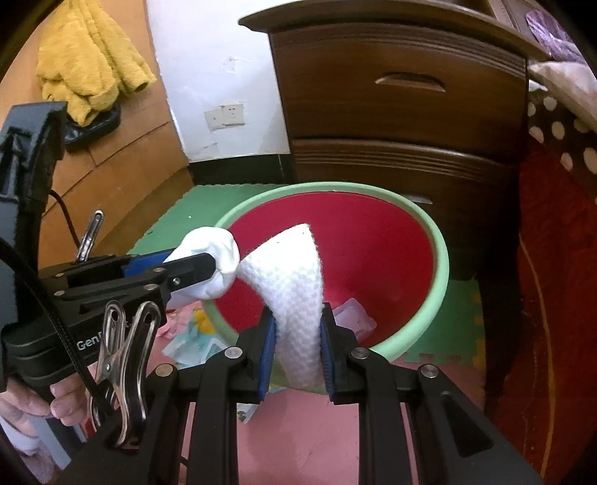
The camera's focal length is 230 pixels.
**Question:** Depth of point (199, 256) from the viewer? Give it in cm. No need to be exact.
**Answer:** 14 centimetres.

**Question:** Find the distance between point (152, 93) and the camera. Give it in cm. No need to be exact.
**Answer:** 60 centimetres.

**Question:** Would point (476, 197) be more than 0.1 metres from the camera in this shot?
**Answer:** Yes.

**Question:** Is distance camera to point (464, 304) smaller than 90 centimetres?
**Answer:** Yes.

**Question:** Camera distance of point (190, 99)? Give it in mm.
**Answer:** 681 millimetres.

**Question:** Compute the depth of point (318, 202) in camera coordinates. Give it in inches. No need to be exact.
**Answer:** 12 inches.

